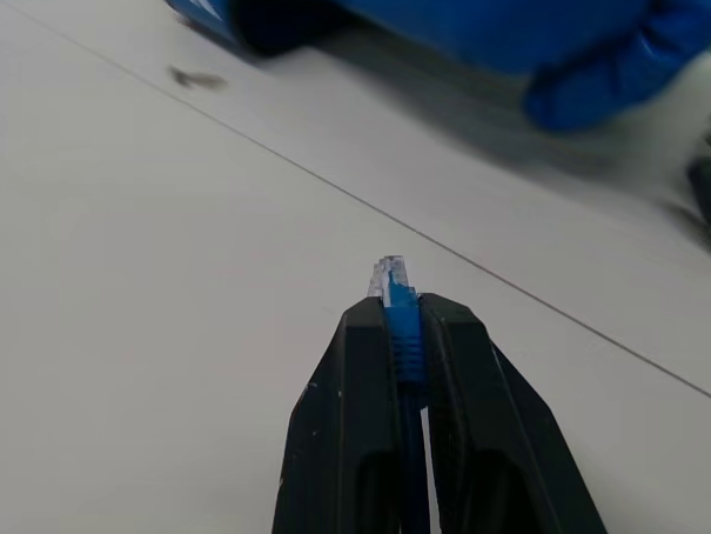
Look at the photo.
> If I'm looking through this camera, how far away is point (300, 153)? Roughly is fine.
Point (300, 153) sits about 22 cm away.
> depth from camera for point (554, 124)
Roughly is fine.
Around 21 cm.
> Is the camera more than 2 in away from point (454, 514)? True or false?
True
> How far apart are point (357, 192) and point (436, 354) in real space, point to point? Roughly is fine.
Estimated: 14 cm.
